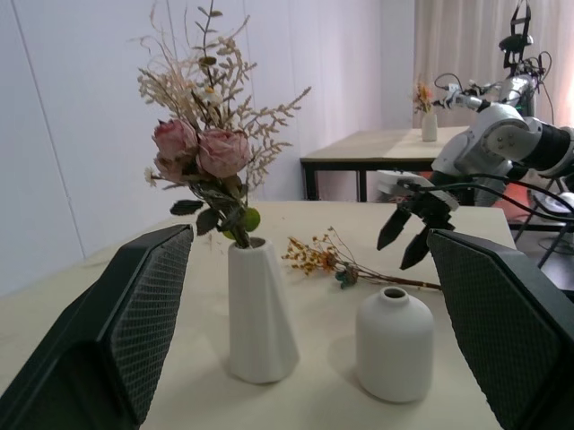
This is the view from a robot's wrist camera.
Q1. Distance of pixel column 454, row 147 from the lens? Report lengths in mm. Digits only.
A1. 467

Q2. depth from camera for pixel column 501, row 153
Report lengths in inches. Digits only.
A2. 17

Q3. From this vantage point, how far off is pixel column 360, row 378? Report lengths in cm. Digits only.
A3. 33

